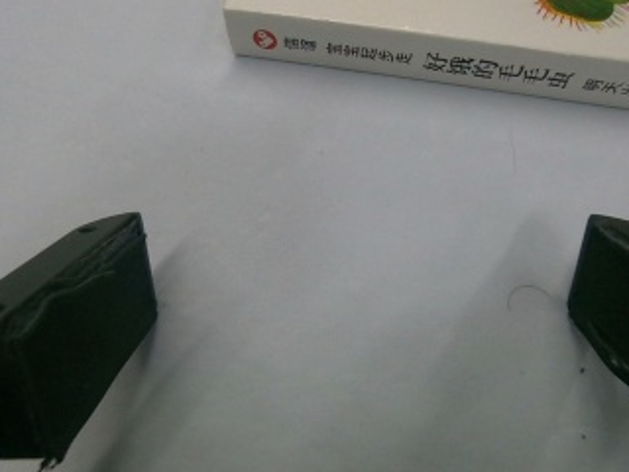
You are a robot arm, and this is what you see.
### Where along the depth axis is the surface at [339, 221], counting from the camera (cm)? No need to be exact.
11 centimeters

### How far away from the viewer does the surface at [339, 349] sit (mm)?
94 millimeters

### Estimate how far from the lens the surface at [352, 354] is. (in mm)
93 millimeters

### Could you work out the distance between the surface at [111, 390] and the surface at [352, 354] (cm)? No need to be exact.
5 centimeters

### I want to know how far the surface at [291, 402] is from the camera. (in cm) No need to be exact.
9 centimeters

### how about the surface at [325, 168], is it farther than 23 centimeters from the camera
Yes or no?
no

